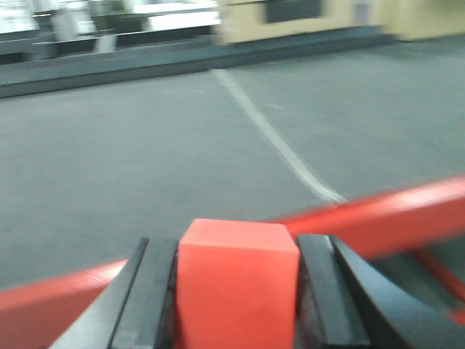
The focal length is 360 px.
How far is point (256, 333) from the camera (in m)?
0.094
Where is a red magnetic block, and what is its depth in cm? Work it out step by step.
Location: (237, 267)
Edge pixels: (177, 282), (295, 289)
Size in pixels = √((295 - 177)² + (289 - 282)²) = 118 px
Actual size ≈ 3.1 cm
Depth = focal length × actual size / size in pixels = 360 × 3.1 / 118 = 9.5 cm
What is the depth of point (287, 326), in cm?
9.4
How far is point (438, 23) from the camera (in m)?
1.420
